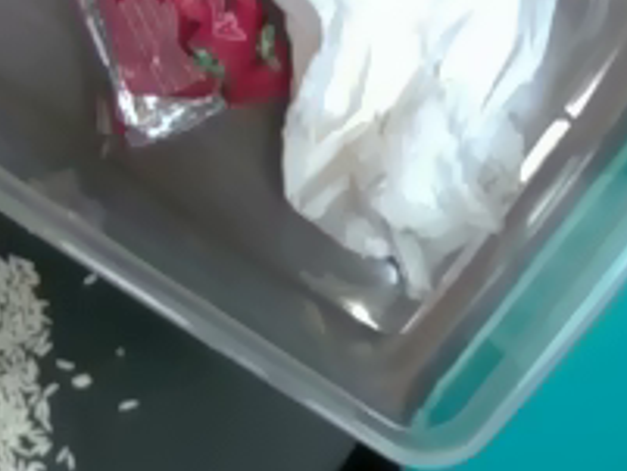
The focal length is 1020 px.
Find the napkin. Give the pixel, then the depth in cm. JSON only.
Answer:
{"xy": [416, 51], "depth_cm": 30.9}

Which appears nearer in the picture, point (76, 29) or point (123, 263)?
point (123, 263)

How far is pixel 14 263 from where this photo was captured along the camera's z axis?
0.359 meters

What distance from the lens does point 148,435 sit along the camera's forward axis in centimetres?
36.7

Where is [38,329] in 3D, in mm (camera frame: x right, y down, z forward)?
(-96, 34, 362)

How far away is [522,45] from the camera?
31.6 cm

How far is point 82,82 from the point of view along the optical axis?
1.150 ft

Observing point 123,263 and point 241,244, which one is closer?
point 123,263

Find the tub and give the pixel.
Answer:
(466,394)

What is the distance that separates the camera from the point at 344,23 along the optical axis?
300 mm

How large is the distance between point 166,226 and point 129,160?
0.082 ft

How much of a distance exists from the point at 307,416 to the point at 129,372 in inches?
2.59

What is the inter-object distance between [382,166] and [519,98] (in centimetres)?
5.3

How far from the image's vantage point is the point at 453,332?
13.92 inches

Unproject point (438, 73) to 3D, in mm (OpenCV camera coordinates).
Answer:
(38, -48, 313)

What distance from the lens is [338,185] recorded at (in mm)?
326

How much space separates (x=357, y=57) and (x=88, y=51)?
98mm

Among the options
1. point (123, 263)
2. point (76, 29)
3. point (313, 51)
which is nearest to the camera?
point (123, 263)

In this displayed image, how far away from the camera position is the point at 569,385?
366 mm
